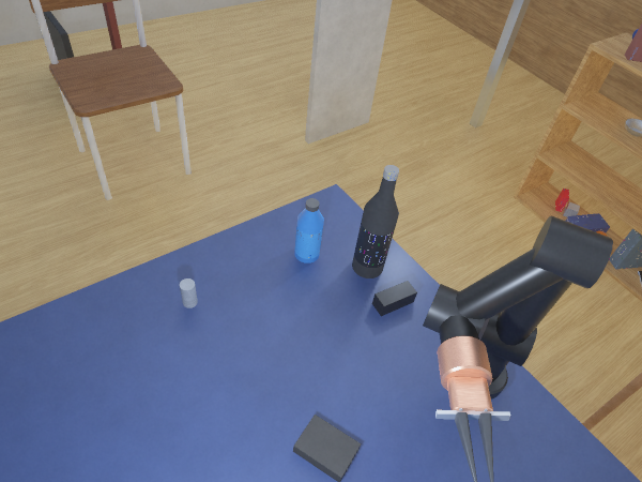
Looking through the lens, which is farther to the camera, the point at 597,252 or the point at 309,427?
the point at 309,427

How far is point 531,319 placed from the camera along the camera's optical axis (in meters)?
0.826

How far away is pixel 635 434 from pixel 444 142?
166.4cm

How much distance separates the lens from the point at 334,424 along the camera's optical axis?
0.961m

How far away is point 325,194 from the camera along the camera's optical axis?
1.394 metres

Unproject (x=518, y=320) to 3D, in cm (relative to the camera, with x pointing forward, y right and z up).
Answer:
(84.3, 32.7, -13.2)

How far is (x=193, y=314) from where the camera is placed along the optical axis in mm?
1097

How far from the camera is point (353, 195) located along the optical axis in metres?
2.463

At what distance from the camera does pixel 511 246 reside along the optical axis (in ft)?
7.635

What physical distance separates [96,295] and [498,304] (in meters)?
0.826

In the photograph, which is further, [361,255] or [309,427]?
[361,255]

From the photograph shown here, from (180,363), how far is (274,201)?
1.431 m

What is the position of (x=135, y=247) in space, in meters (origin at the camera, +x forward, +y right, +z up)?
(2.118, -0.769, -0.029)

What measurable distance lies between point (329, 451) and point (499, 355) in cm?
35.1

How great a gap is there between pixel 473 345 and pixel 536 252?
0.163 metres

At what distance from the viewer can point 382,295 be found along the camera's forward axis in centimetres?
113.0

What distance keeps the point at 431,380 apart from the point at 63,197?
1.903 metres

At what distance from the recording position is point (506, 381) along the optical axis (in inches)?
40.13

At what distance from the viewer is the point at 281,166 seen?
2558 mm

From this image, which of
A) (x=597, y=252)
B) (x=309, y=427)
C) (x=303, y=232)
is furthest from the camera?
(x=303, y=232)

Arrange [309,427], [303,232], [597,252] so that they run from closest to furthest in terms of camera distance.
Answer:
[597,252], [309,427], [303,232]

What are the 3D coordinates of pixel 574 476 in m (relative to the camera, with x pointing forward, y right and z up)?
(0.937, 0.468, -0.434)

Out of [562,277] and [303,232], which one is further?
[303,232]
